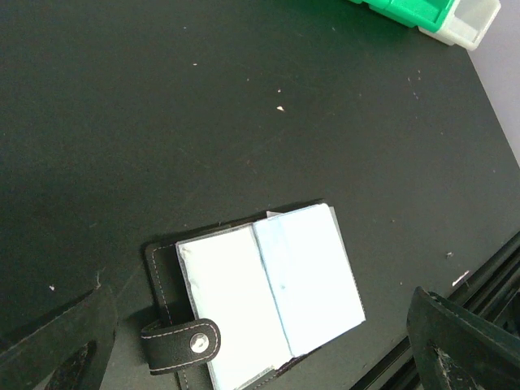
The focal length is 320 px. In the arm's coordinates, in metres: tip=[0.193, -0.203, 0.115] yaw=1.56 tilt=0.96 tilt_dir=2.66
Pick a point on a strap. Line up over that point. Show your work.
Strap: at (179, 347)
Going straight down, the gripper lands at: (162, 312)
Offset right in the image ≈ 0.004 m
Offset up in the image ≈ -0.017 m
Image right, in the arm's axes = (cos(yaw), sin(yaw)) = (cos(1.56), sin(1.56)) = (0.011, 1.000)
Image up, in the arm's axes = (-sin(yaw), cos(yaw)) = (-1.000, 0.011)
Move = offset right * image right + offset up * image up = 0.004 * (0.011, 1.000) + (-0.017) * (-1.000, 0.011) = (0.017, 0.004) m
New position = tip + move = (0.193, -0.203) + (0.017, 0.004) = (0.210, -0.199) m
Length of the move = sqrt(0.017^2 + 0.004^2) = 0.017 m
Already lined up (within 0.02 m)? 0.017 < 0.02, so yes
